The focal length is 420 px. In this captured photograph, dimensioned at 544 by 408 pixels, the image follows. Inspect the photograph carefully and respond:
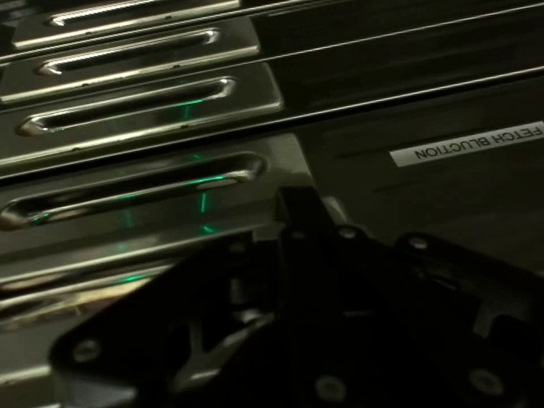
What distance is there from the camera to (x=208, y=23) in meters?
0.380

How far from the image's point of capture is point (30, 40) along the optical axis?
37.7 cm

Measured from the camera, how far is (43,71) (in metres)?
0.342

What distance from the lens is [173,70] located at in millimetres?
327

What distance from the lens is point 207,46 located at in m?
0.344

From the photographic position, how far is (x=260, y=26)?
1.183ft

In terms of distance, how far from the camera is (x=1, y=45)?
37.6 cm

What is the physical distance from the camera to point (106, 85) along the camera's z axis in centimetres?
32.3

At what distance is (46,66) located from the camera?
34.3 cm
